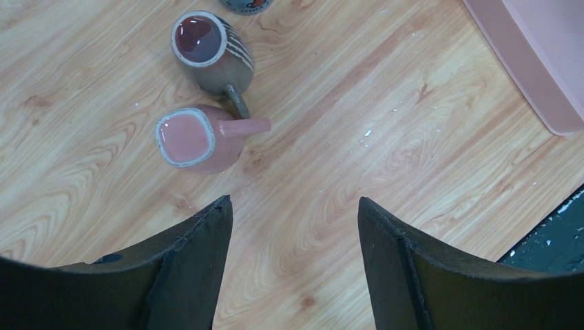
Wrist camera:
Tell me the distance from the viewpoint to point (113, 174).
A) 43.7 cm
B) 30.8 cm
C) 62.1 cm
B

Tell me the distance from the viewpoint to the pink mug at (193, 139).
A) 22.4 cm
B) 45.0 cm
A

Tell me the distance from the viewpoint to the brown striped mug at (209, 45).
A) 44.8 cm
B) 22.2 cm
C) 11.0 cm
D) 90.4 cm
B

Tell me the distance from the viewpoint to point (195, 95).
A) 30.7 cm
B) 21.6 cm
A

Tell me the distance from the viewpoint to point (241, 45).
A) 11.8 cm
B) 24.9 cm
B

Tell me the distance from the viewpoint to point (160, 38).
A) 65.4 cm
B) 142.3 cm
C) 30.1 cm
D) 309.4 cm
C

